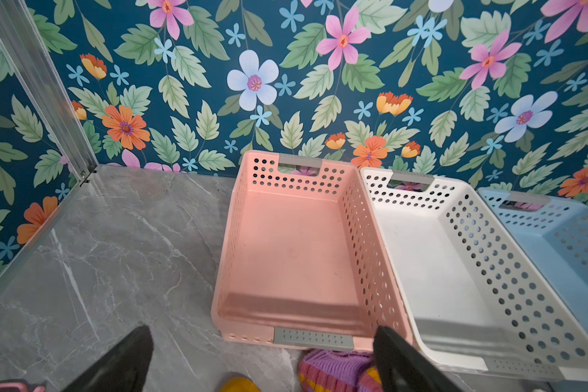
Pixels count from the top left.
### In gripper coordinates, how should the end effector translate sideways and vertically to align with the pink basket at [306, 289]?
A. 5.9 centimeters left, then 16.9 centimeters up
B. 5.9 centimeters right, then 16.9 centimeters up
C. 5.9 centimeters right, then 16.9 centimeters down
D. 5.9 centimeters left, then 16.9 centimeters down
C. 5.9 centimeters right, then 16.9 centimeters down

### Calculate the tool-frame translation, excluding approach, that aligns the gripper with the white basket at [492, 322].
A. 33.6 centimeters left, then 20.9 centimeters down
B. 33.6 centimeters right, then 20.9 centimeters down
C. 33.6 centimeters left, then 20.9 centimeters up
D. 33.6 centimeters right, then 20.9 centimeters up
B. 33.6 centimeters right, then 20.9 centimeters down

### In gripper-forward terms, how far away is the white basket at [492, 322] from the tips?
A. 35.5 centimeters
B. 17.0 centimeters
B. 17.0 centimeters

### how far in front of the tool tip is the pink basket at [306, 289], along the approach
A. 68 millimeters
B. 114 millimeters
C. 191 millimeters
C. 191 millimeters

